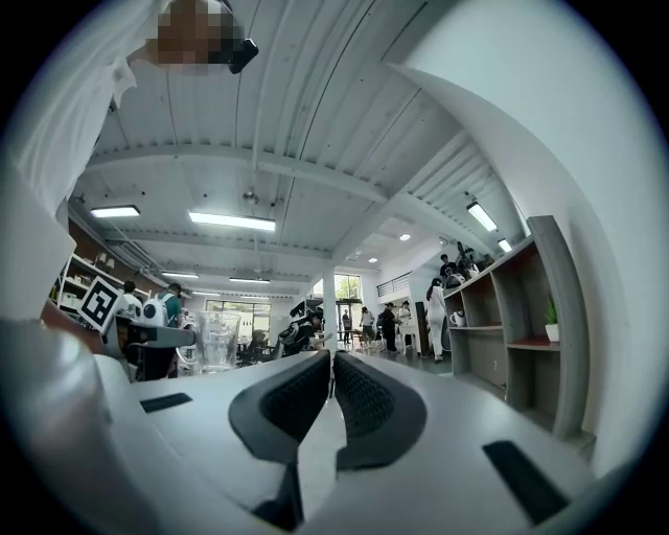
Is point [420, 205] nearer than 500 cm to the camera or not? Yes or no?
yes
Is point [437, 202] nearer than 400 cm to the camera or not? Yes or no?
yes
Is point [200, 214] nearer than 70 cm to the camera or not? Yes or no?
no
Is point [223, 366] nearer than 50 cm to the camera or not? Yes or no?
yes
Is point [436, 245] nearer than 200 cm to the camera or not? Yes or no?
no
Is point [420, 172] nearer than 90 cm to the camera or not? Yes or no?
no
